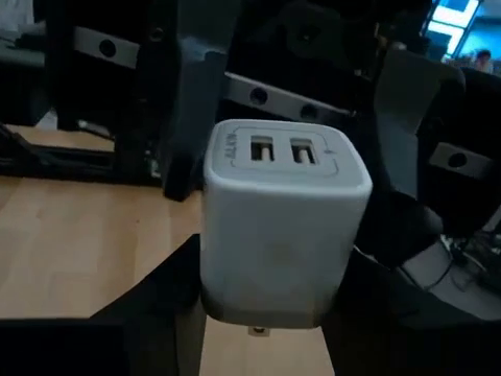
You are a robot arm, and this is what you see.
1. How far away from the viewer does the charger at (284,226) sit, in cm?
6.5 cm.
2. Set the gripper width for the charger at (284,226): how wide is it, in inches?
1.2 in.
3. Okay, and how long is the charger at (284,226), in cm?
4.8 cm.
